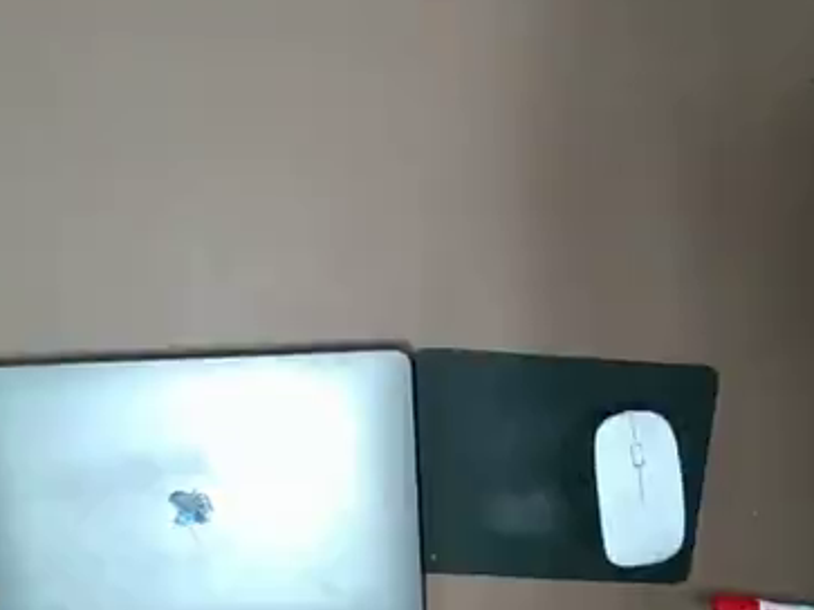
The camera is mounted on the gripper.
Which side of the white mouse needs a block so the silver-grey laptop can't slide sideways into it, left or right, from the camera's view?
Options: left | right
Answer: left
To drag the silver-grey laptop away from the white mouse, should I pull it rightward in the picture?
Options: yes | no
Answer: no
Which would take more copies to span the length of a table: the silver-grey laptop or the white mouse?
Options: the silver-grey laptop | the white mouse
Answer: the white mouse
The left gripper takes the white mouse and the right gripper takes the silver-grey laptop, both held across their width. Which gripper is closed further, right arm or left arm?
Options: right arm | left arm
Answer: left arm
